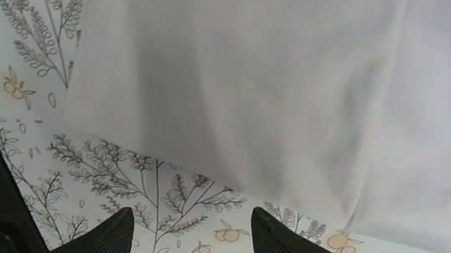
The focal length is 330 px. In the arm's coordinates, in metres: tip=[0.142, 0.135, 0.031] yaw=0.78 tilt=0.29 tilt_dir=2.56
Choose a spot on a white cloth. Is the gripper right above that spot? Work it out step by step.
White cloth: at (300, 86)
Where the gripper would land: (194, 184)
Error right in the image ≈ 0.044 m
Error up in the image ≈ 0.053 m
Image right, in the arm's axes = (cos(yaw), sin(yaw)) = (cos(0.78), sin(0.78)) = (0.711, 0.703)
Image up, in the arm's axes = (-sin(yaw), cos(yaw)) = (-0.703, 0.711)
Move = error right × image right + error up × image up = 0.044 × (0.711, 0.703) + 0.053 × (-0.703, 0.711) = (-0.006, 0.069) m
Target = tip + move = (0.142, 0.135) + (-0.006, 0.069) = (0.136, 0.204) m
Length of the move = √((-0.006)² + 0.069²) = 0.069 m
Lined up (within 0.02 m)? 0.069 ≥ 0.02, so no
